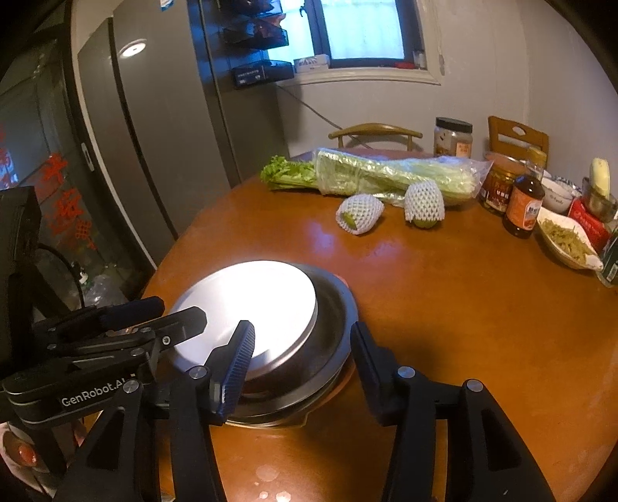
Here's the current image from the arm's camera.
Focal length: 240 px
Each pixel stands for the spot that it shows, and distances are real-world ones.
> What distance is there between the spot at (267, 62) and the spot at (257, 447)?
1.116m
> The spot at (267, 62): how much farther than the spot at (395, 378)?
0.628m
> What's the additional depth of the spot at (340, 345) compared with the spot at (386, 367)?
0.056m
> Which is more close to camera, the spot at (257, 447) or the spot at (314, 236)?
the spot at (257, 447)
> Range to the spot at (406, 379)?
0.070m
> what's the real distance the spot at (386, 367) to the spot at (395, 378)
0.008m
